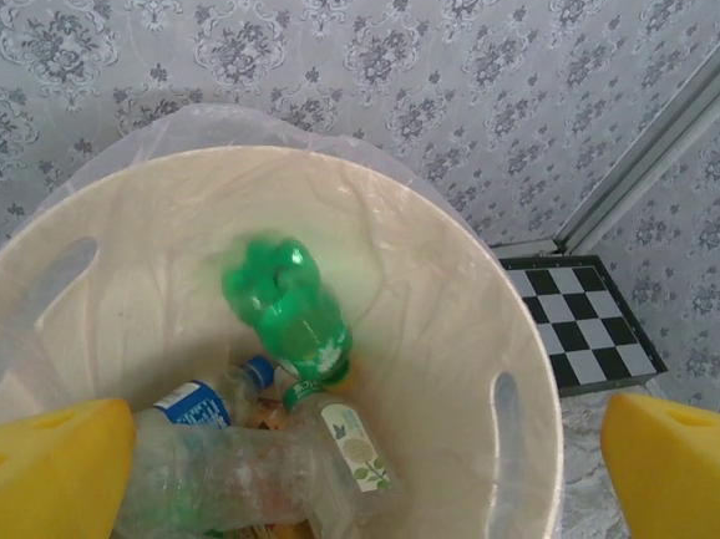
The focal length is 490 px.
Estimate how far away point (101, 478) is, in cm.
8.4
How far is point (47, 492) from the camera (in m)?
0.070
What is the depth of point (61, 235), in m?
0.237
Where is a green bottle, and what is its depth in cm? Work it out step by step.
Location: (285, 310)
Edge pixels: (256, 331), (329, 291)
Apparent span = sqrt((329 - 256)^2 + (331 - 291)^2) = 83 px
Actual span: about 6.2 cm
Depth = focal length * actual span / apparent span = 490 * 6.2 / 83 = 36.6 cm
